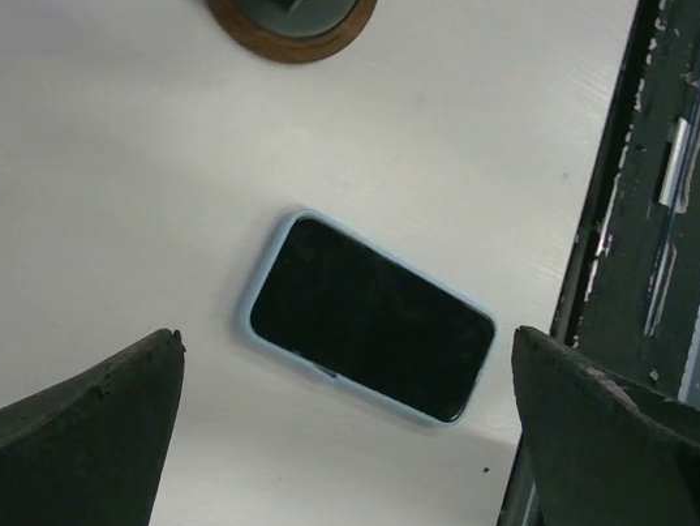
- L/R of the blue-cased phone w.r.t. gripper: right
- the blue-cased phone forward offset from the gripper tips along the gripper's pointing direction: 3.8 inches
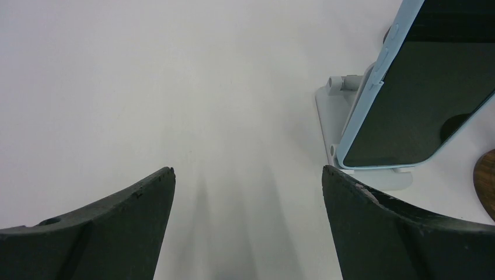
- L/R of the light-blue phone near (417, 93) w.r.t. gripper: right
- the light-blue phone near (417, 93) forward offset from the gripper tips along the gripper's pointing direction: 1.1 inches
